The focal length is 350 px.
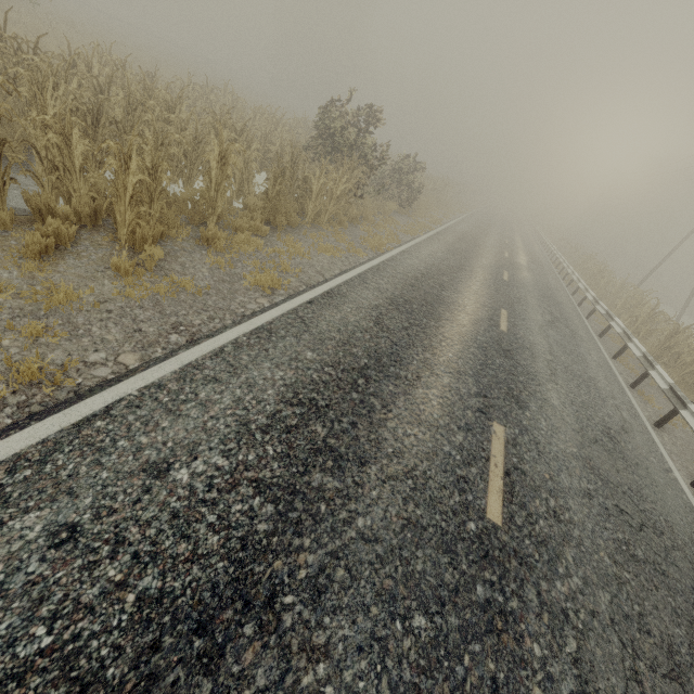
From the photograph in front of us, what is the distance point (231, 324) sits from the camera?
15.4 feet

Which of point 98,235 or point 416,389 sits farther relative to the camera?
point 98,235

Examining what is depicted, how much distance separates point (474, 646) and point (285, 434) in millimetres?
2201

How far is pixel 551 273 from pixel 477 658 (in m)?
22.3

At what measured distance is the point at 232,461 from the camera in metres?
2.97

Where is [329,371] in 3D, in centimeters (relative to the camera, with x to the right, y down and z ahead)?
(-23, 32, 449)

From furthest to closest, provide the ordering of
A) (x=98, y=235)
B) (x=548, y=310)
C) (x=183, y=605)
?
(x=548, y=310) > (x=98, y=235) > (x=183, y=605)

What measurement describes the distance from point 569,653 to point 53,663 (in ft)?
11.5

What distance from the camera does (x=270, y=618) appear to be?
218 cm

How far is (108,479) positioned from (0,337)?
6.49 feet

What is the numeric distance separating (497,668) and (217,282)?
18.1 feet

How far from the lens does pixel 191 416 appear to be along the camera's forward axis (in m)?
3.18

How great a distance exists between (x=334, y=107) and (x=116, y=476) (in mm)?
13975

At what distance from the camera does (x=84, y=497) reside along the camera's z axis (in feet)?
7.73

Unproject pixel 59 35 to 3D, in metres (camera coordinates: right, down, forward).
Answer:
(-13.72, -14.85, 16.53)

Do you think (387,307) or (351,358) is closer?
(351,358)

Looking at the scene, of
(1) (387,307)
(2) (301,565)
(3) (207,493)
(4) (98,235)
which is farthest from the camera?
(1) (387,307)

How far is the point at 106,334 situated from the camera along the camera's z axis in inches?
150

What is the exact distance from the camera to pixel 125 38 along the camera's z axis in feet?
95.9

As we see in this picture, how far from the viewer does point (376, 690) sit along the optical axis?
210cm

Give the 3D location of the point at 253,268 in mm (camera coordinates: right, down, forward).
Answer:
(-1739, -1458, 6434)

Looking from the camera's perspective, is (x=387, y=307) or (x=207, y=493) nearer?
(x=207, y=493)
